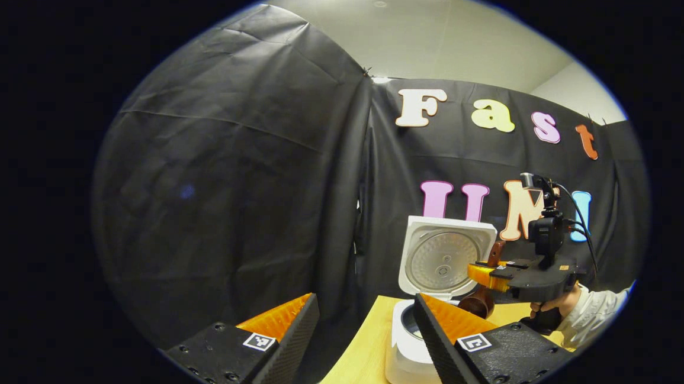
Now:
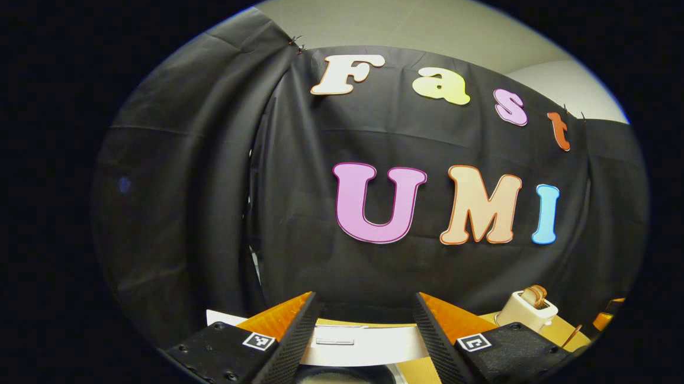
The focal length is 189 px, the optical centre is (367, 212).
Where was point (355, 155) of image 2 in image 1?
[436, 175]
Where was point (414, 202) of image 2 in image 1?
[481, 209]
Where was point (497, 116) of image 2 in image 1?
[536, 138]
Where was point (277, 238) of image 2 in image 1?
[380, 237]
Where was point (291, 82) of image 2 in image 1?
[376, 113]
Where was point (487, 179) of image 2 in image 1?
[532, 189]
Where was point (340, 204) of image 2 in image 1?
[426, 212]
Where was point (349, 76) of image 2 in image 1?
[423, 110]
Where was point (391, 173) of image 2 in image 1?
[463, 188]
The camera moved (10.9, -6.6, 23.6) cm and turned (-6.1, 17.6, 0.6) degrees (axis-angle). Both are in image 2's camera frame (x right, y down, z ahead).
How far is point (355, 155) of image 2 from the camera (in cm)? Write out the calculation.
In image 1: (436, 175)
Lens distortion: too large to triangulate
Estimated depth ≈ 58.9 cm
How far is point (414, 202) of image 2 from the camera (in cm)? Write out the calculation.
In image 1: (481, 209)
Lens distortion: too large to triangulate
Estimated depth ≈ 56.6 cm
